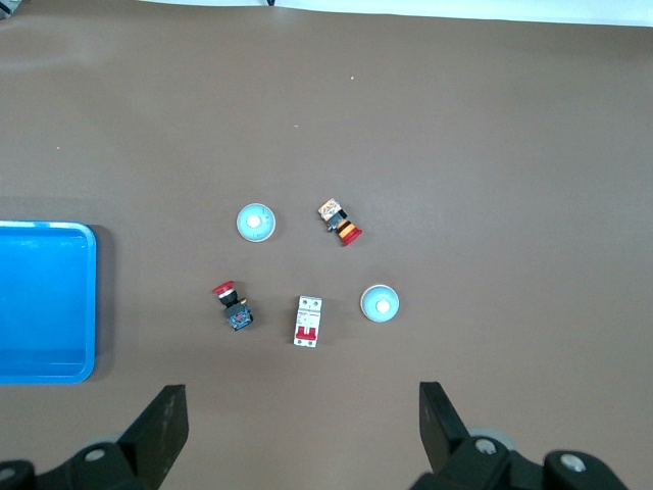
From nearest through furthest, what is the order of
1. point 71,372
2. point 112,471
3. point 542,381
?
point 112,471
point 71,372
point 542,381

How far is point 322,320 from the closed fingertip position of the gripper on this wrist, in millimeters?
517

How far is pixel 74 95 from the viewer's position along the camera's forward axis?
664 millimetres

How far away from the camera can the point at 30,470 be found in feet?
0.321

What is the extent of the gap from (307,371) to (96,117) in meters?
0.562

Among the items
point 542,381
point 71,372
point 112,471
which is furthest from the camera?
point 542,381

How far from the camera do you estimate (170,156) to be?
0.669m

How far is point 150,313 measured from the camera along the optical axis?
0.668 metres

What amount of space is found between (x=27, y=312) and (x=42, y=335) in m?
0.046

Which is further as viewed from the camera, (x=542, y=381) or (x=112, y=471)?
(x=542, y=381)

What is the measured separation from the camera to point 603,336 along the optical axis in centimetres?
69.1

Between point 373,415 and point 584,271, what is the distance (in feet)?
1.469

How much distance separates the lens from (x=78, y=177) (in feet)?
2.179

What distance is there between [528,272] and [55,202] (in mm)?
820

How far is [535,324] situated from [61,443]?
838 mm

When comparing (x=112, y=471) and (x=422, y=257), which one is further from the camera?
(x=422, y=257)

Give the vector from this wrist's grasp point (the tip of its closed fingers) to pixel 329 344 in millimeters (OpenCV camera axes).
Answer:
(11, 108, 513)

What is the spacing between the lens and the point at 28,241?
0.659 meters

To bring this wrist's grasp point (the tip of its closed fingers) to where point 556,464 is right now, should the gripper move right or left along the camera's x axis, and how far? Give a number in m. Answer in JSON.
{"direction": "right", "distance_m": 0.066}

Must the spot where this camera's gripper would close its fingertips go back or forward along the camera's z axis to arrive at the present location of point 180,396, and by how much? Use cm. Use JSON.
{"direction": "back", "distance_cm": 2.0}

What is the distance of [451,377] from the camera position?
68.3cm

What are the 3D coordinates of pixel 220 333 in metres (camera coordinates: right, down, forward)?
(-0.184, 0.148, 0.671)

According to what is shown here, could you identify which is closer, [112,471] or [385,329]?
[112,471]

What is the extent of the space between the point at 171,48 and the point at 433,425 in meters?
0.736

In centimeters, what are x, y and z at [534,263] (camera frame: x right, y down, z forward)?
(35.9, 3.0, 68.7)

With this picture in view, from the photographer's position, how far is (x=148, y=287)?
668mm

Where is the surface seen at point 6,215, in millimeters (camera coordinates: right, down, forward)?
(-544, -52, 660)
